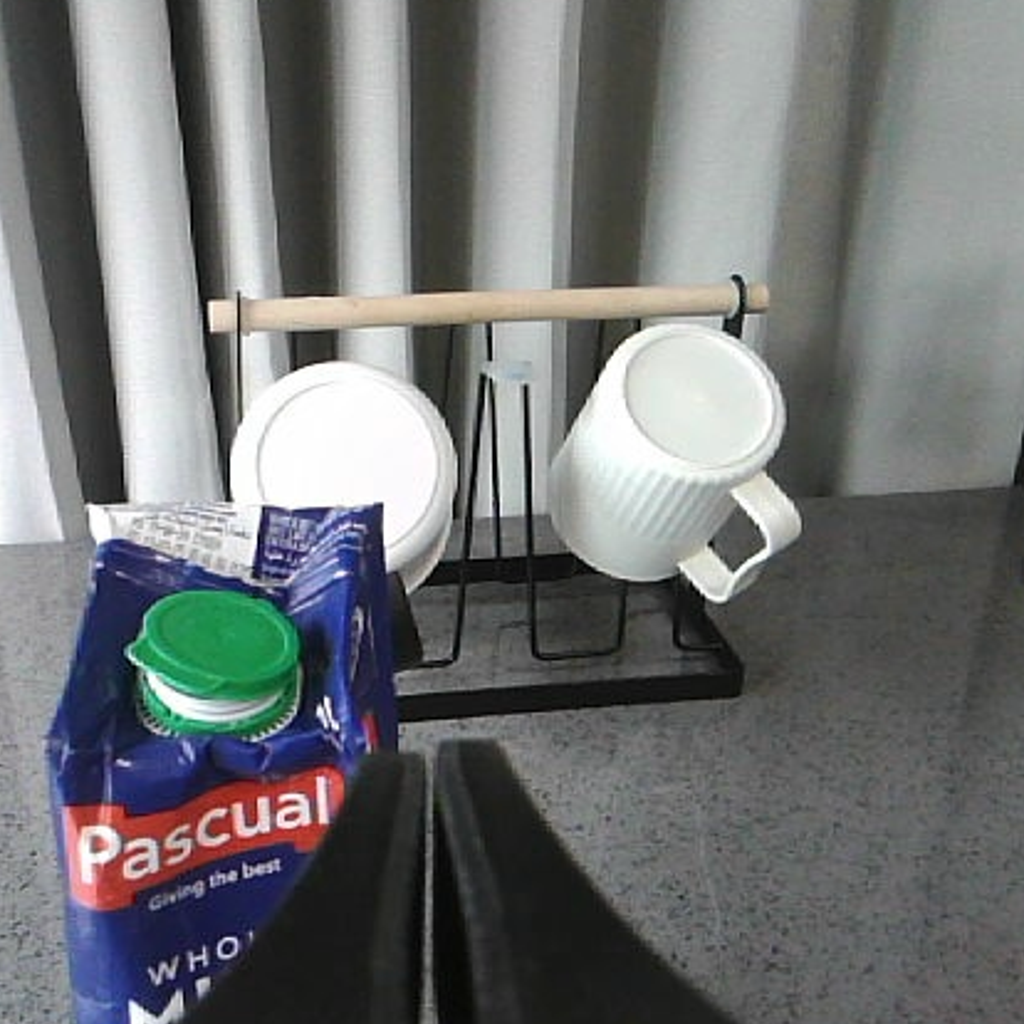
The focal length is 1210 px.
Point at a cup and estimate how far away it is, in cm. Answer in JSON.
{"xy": [669, 446], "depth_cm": 48.3}
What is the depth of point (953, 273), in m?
0.724
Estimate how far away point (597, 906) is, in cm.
8.2
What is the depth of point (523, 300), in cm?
53.2
